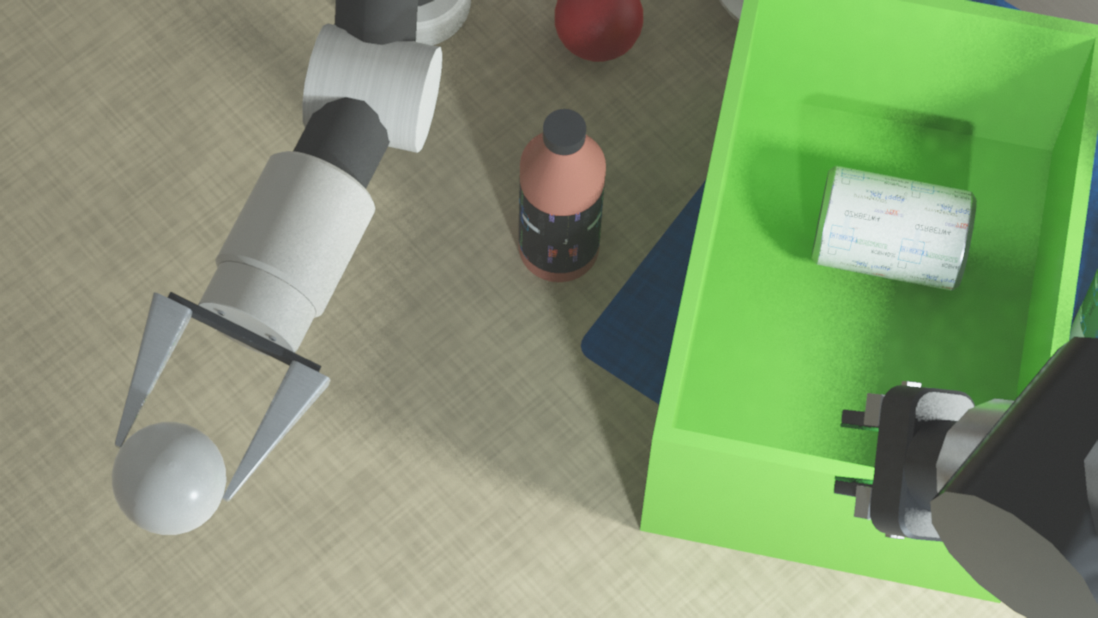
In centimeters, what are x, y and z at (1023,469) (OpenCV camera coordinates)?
(24.1, 8.2, 138.5)

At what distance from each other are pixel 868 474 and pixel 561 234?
1.022ft

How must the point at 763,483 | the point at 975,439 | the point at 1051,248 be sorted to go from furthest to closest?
the point at 1051,248 → the point at 763,483 → the point at 975,439

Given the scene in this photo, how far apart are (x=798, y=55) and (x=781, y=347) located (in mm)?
220

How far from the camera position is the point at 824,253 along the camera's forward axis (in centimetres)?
199.6

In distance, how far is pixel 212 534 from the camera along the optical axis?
194.5cm

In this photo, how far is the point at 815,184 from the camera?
207.2 cm

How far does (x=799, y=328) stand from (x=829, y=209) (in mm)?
96

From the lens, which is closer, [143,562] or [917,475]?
[917,475]

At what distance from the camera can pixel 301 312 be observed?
64.14 inches

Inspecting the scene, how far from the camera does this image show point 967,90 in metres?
2.036

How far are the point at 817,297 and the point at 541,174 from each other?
0.252 metres

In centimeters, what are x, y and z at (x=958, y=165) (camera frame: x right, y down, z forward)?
(31.2, -11.0, 208.1)

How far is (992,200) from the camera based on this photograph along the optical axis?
206.9cm

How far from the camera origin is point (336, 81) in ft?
5.478

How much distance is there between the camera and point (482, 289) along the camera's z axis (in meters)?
2.032

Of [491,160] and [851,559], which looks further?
[491,160]
